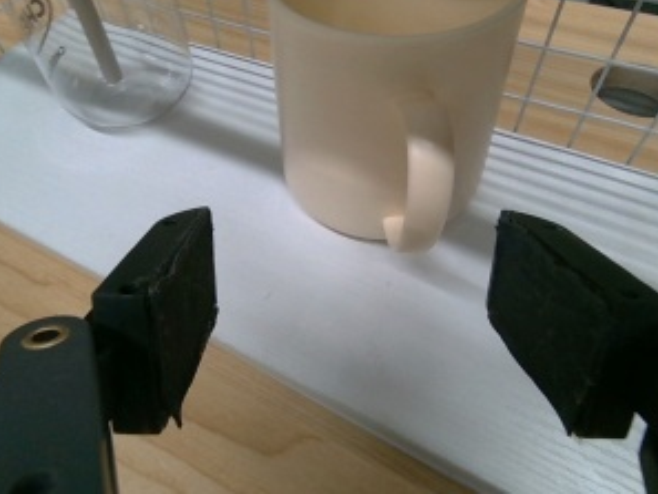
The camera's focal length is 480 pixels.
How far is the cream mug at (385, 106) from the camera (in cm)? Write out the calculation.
True size ≈ 7.2 cm
Opposite edges: (280, 106), (497, 106)
Size in the image = 497 − 280 = 217 px
Depth = focal length × true size / size in the image = 480 × 7.2 / 217 = 15.9 cm
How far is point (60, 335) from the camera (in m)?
0.07
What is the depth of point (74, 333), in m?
0.07
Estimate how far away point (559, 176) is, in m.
0.21
